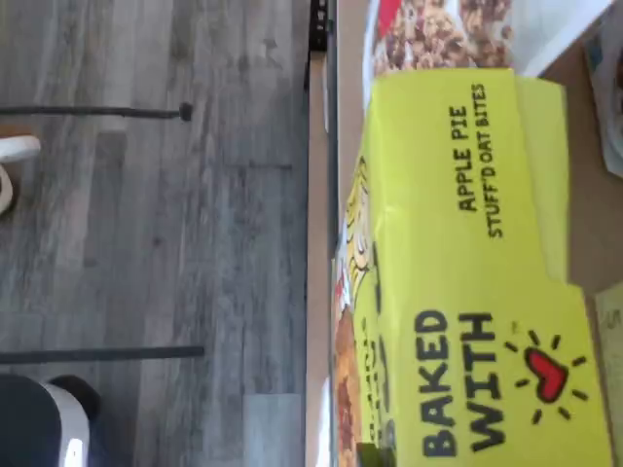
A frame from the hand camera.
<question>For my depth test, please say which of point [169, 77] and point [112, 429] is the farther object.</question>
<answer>Point [169, 77]</answer>
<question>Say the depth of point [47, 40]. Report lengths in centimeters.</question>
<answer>118.5cm</answer>
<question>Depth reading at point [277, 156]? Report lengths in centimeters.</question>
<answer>111.8cm</answer>
